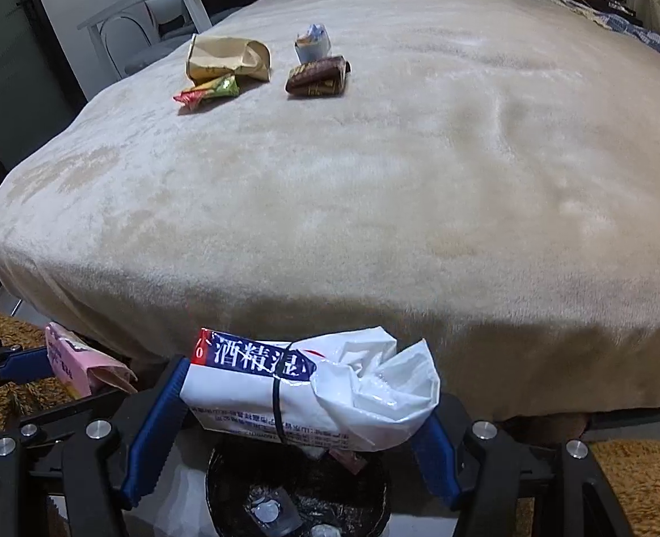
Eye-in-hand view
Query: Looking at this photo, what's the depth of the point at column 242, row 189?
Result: About 221 millimetres from the camera.
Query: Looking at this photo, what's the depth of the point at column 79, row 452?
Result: About 56 millimetres from the camera.
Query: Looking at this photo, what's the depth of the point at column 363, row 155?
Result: About 225 millimetres from the camera.
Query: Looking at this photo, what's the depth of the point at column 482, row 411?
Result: About 245 millimetres from the camera.
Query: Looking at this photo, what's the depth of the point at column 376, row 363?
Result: About 98 millimetres from the camera.
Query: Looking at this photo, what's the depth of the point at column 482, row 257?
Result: About 172 millimetres from the camera.
